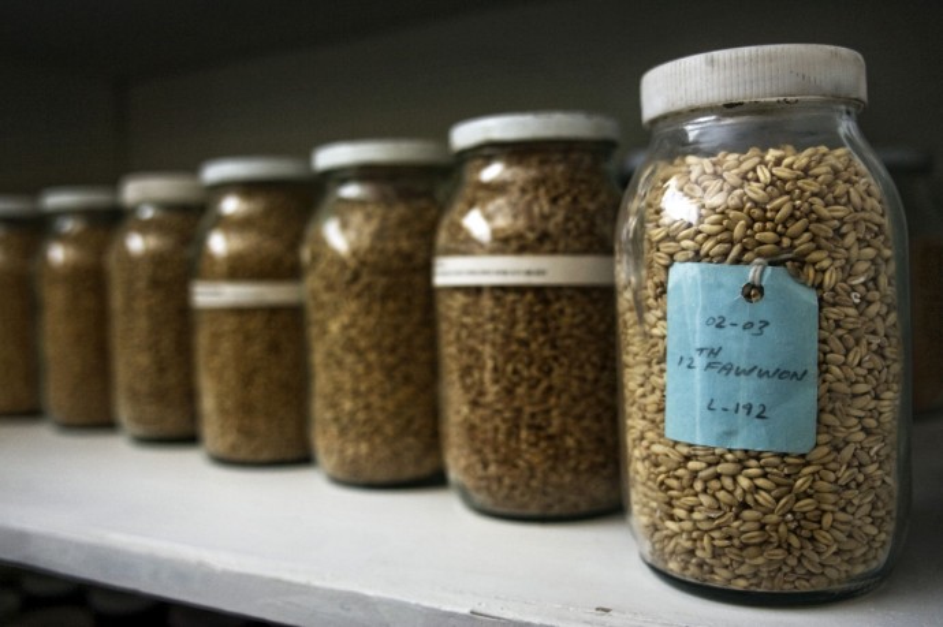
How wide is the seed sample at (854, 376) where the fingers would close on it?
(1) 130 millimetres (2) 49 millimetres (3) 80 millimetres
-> 3
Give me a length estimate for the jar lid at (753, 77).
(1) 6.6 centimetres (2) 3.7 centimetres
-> 1
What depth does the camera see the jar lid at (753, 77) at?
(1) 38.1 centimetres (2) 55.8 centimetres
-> 1
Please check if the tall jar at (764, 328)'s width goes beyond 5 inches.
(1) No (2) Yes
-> 1
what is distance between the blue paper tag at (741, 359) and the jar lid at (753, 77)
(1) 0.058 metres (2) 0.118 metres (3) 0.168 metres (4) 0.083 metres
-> 4
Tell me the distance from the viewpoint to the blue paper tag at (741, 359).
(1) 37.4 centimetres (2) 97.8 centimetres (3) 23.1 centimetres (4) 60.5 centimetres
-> 1
